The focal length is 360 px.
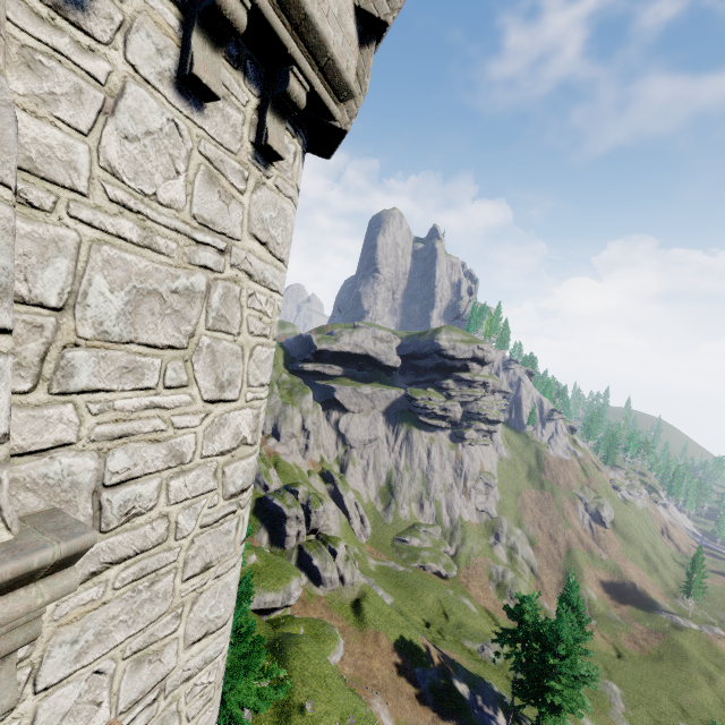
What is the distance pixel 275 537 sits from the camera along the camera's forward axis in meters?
40.4

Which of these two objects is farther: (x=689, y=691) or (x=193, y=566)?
(x=689, y=691)

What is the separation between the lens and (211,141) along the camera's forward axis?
3.51 m

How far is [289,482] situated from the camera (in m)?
55.5

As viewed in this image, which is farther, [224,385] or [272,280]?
[272,280]

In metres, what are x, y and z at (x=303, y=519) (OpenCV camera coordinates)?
(-6.64, 17.52, 40.47)

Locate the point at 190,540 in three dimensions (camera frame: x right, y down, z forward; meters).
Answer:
(-1.94, 2.02, 4.11)

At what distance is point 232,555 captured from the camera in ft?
15.9

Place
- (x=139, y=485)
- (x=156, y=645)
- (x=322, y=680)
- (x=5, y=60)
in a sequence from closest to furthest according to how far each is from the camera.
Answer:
(x=5, y=60) → (x=139, y=485) → (x=156, y=645) → (x=322, y=680)

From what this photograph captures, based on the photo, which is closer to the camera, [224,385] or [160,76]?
[160,76]

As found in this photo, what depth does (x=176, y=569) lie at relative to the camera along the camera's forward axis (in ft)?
13.0

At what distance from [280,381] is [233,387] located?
2853 inches

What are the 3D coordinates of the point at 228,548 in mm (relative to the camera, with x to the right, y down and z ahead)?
(-1750, 2430, 4727)

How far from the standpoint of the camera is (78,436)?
112 inches

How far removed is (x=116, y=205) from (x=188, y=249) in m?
0.71

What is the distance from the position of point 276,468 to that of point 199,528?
189 feet

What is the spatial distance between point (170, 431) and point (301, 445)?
64556 millimetres

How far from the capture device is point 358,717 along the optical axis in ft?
68.5

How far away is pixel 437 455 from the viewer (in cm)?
7944

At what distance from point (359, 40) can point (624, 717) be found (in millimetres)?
68225

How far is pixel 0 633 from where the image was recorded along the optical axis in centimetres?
225

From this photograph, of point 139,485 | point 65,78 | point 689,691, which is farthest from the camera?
point 689,691

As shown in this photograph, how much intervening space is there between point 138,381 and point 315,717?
79.4ft
